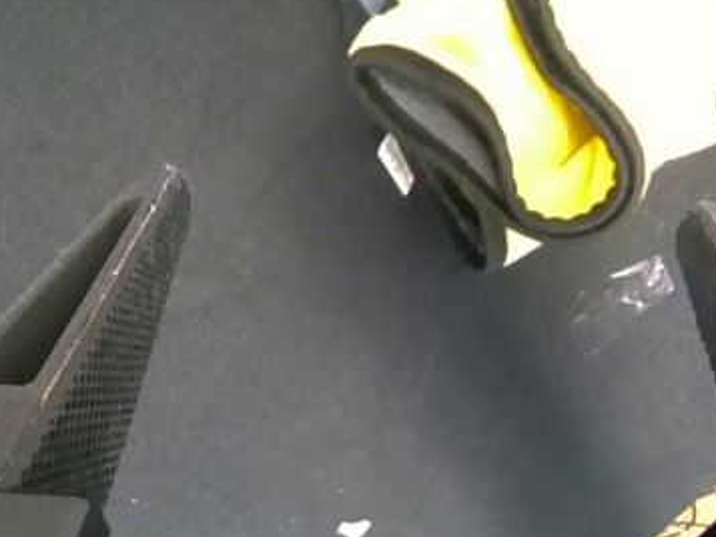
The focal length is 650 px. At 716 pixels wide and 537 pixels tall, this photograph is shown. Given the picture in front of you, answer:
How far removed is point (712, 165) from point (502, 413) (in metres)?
0.163

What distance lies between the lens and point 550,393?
12.99 inches

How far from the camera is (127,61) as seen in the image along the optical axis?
9.72 inches

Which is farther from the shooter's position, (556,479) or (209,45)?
(556,479)

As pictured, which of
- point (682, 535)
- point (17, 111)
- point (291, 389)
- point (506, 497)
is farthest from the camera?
point (682, 535)

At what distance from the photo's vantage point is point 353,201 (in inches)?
11.06

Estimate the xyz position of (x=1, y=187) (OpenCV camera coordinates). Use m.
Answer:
(-0.136, -0.031, 0.247)

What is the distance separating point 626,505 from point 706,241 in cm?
29.9

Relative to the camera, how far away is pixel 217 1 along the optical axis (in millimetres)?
249

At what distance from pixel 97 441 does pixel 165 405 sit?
204mm

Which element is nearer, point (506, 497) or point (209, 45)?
point (209, 45)

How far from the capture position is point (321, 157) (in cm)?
27.3

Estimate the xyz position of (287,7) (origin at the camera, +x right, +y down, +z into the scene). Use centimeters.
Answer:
(-2.8, -10.4, 25.6)

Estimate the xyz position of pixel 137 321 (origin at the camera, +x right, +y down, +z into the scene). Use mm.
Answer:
(-35, 8, 102)

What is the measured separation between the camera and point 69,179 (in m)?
0.252

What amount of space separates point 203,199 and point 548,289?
16.8 centimetres

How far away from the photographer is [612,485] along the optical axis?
1.164 feet

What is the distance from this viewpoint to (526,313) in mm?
315

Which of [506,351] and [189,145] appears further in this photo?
[506,351]

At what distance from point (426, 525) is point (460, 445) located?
0.046 meters

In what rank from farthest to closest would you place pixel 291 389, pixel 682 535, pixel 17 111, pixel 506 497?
pixel 682 535
pixel 506 497
pixel 291 389
pixel 17 111

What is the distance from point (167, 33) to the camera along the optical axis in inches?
9.76

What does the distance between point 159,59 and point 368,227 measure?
0.109m
